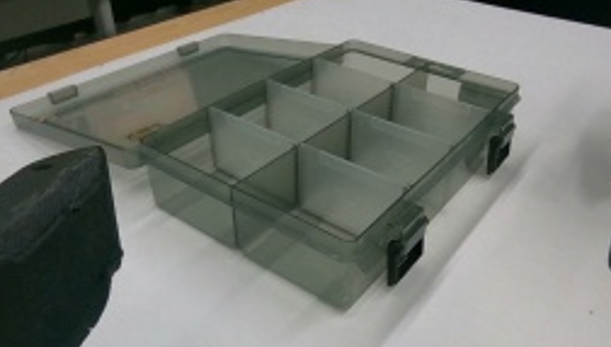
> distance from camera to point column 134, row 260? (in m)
About 0.256 m.
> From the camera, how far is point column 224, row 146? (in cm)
About 30.1 cm.
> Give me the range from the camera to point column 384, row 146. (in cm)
About 29.2 cm.
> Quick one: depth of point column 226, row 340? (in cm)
About 21.6 cm.
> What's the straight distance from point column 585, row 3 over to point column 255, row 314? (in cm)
About 88.3 cm.
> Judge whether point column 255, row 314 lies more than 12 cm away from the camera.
Yes.
